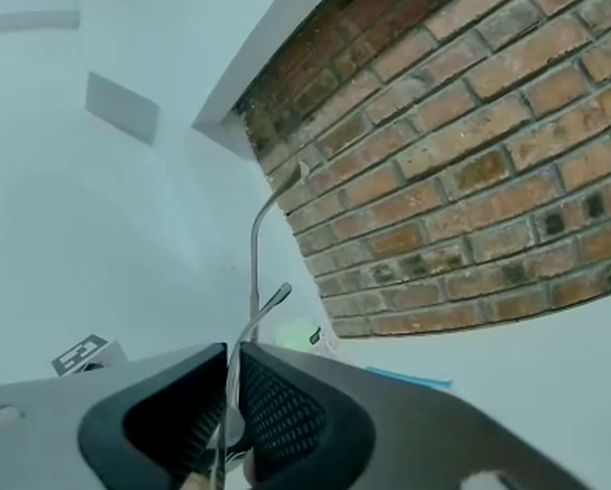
Seen from the camera, the spot at pixel x=31, y=301 lies at a depth of 25.0 cm.
As the crow flies, the spot at pixel x=129, y=329 to the spot at pixel x=224, y=93 is 57.0 cm.
The camera's distance to the spot at pixel x=129, y=329 comes out to 37.3 cm.
From the lens, the spot at pixel x=383, y=81 is about 38.4 cm away.
Between the spot at pixel x=224, y=93 and the spot at pixel x=436, y=154, the object deeper in the scene is the spot at pixel x=224, y=93.
